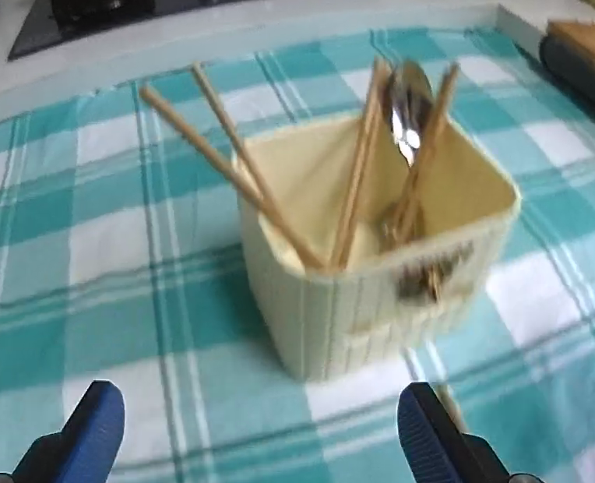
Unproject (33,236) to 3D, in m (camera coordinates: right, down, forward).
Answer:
(-0.259, -0.007, 0.425)

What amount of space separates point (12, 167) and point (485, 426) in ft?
1.826

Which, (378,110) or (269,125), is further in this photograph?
(269,125)

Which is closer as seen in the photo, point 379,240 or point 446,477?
point 446,477

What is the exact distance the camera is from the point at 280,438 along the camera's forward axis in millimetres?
299

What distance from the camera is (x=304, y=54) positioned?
628mm

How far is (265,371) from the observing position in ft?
1.091

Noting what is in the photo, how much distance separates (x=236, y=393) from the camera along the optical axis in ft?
1.054

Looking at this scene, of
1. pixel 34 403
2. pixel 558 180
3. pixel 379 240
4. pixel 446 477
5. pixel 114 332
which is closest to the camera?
pixel 446 477

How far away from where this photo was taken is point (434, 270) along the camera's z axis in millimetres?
264

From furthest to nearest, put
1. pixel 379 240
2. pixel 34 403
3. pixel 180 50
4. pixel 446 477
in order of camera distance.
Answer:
pixel 180 50 > pixel 379 240 > pixel 34 403 > pixel 446 477

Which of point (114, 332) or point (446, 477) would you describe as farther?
point (114, 332)

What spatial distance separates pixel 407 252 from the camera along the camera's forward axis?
247mm

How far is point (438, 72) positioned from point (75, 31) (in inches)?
20.87

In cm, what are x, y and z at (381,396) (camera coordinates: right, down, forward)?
(6.0, 10.6, 31.8)

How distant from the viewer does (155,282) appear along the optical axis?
38.5cm

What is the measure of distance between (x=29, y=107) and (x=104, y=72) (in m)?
0.117

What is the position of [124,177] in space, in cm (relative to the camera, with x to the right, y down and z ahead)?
(-17.9, -6.8, 47.6)

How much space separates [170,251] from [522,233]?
322 millimetres

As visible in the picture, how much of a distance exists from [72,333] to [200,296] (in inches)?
4.31

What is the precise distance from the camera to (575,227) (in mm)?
422

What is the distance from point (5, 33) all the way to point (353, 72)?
0.609m

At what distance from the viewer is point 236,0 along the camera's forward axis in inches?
25.94
